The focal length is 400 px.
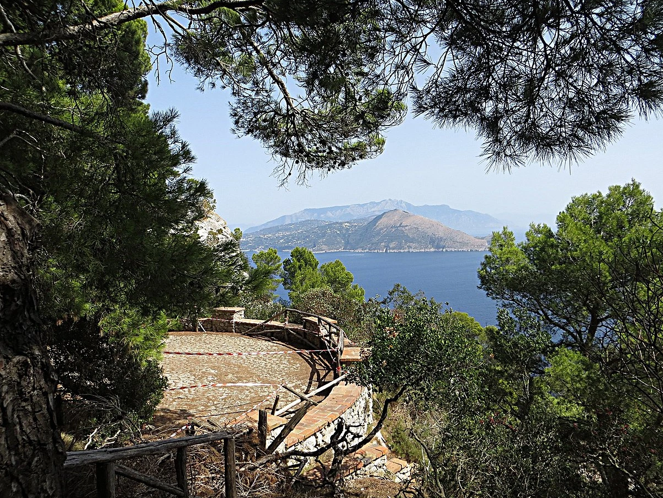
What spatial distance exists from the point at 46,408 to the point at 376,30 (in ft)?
10.4

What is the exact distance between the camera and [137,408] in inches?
192

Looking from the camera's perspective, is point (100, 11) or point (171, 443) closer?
point (171, 443)

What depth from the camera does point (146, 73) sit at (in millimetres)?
4362

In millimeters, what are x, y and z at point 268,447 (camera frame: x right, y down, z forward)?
(-746, 2320, 4756)

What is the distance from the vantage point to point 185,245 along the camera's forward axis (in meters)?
3.54

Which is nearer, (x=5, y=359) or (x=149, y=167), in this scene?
(x=5, y=359)

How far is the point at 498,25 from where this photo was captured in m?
2.81

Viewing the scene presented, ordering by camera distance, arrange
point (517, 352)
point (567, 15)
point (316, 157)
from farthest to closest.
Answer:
point (517, 352), point (316, 157), point (567, 15)

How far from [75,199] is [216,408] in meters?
4.12

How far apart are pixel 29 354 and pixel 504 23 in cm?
329

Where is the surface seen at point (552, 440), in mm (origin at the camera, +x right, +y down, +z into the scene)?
(2567, 2221, 4768)

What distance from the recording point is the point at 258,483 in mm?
4171

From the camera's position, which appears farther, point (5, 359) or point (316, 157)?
point (316, 157)

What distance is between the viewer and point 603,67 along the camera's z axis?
2.66 metres

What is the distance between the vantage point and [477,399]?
5.00 meters

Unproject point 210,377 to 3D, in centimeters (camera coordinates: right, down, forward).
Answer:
(-232, 244, 770)

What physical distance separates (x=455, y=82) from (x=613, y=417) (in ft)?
14.4

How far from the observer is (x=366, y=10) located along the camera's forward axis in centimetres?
290

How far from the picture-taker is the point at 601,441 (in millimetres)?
4581

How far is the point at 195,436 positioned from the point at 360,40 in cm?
328

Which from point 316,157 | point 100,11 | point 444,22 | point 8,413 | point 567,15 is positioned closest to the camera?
point 8,413

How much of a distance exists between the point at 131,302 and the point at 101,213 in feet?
3.03
